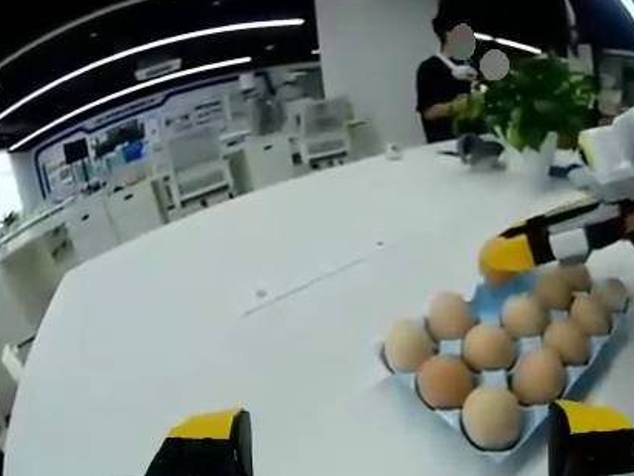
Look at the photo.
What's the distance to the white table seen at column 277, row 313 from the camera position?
approx. 15.1 inches

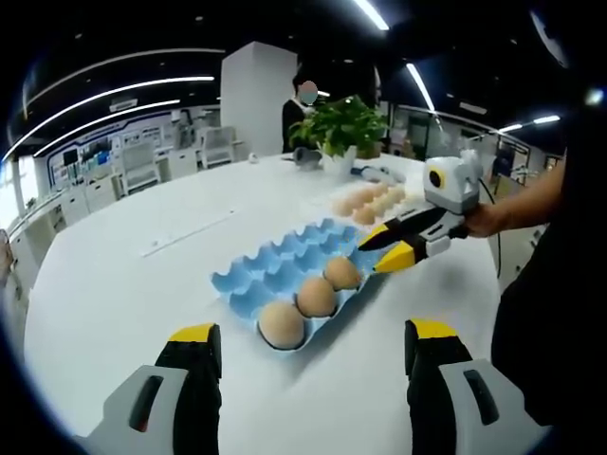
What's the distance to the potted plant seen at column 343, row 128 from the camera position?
approx. 24.3 inches

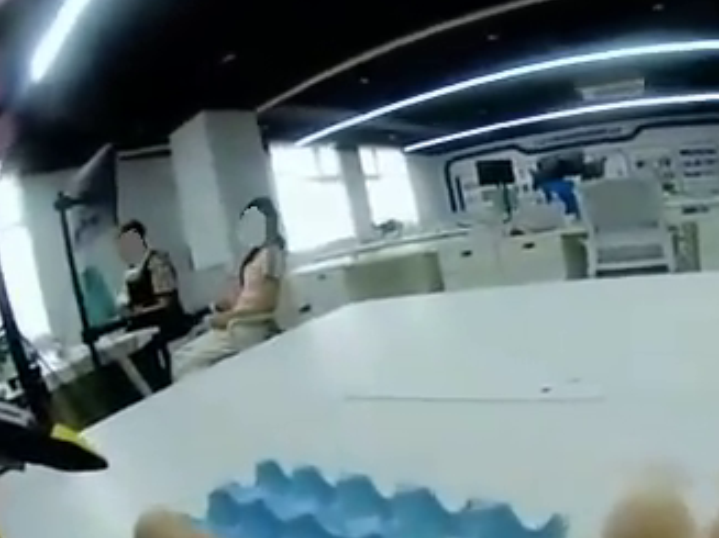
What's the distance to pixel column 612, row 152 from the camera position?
approx. 214.8 inches

